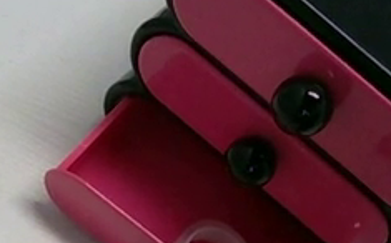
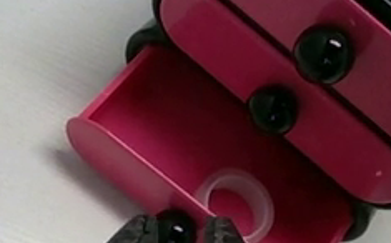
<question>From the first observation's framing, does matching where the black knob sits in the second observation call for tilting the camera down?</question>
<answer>yes</answer>
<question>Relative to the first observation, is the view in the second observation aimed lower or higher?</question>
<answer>lower</answer>
